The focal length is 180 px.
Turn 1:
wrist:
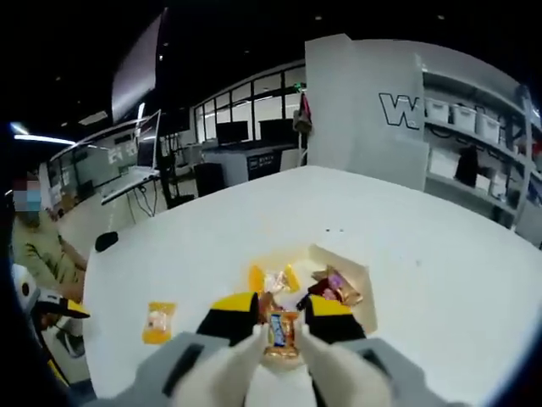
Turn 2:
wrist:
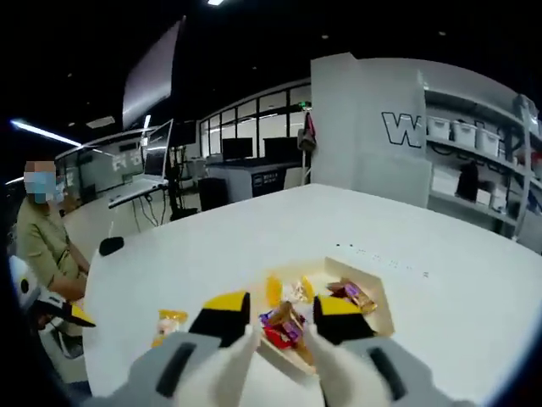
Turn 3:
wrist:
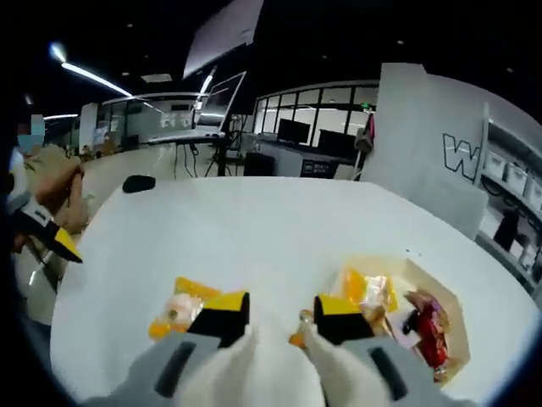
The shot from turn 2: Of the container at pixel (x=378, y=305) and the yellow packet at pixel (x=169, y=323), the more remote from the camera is the container.
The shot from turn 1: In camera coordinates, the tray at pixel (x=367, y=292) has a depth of 216 mm.
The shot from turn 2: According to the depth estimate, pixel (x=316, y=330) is 72 mm from the camera.
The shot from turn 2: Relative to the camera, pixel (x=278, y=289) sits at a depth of 253 mm.
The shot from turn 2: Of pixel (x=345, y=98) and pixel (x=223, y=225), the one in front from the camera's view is pixel (x=223, y=225).
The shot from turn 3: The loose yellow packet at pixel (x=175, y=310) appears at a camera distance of 116 mm.
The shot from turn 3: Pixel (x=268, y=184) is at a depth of 531 mm.
